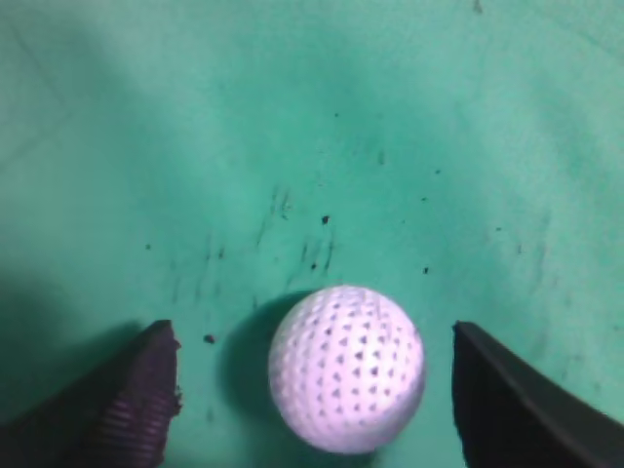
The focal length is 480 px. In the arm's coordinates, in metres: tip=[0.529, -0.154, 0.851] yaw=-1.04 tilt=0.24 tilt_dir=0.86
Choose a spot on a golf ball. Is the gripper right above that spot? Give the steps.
Golf ball: at (346, 369)
Going straight down, the gripper lands at: (310, 309)
Offset right in the image: about 0.009 m
Offset up in the image: about -0.010 m
Image right, in the arm's axes = (cos(yaw), sin(yaw)) = (cos(-1.04), sin(-1.04)) = (0.506, -0.862)
Image up, in the arm's axes = (-sin(yaw), cos(yaw)) = (0.862, 0.506)
Move = offset right * image right + offset up * image up = 0.009 * (0.506, -0.862) + (-0.010) * (0.862, 0.506) = (-0.004, -0.013) m
Goal = tip + move = (0.529, -0.154) + (-0.004, -0.013) = (0.525, -0.167) m
Length of the move = sqrt((-0.004)^2 + (-0.013)^2) = 0.014 m
Lined up (within 0.02 m)? 0.014 < 0.02, so yes
